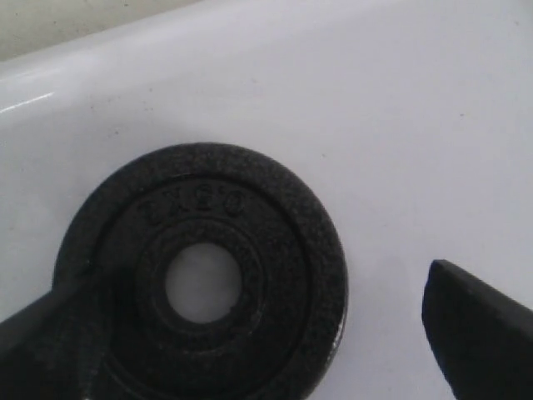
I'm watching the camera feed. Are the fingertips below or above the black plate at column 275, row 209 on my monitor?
below
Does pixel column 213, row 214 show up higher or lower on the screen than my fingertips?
higher
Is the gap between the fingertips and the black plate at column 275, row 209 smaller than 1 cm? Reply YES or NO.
NO
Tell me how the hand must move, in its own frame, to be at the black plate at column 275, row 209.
right by 0.1 cm / up by 2.4 cm / forward by 0.8 cm
